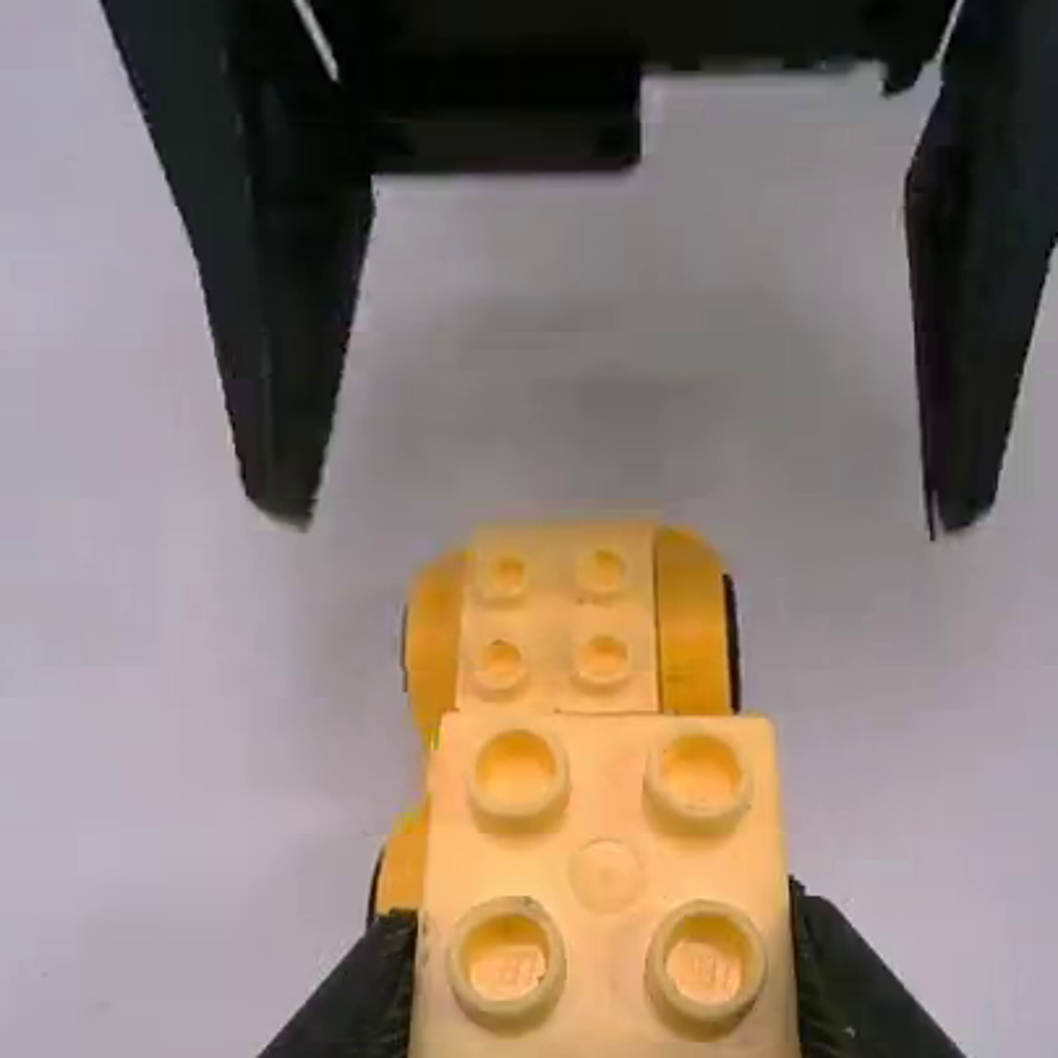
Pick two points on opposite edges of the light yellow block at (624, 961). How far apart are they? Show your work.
Real size: about 3.1 cm
Edges: (419, 961), (790, 961)
Apparent size = 790 - 419 = 371 px
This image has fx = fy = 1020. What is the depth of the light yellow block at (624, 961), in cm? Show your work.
Distance from the camera = focal length * real size / apparent size = 1020 * 3.1 / 371 = 8.5 cm
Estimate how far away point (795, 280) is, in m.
0.26
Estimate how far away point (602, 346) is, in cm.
25.1
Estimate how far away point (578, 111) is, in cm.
17.0
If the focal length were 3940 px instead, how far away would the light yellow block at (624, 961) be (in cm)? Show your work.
Distance from the camera = focal length * real size / apparent size = 3940 * 3.1 / 371 = 32.9 cm
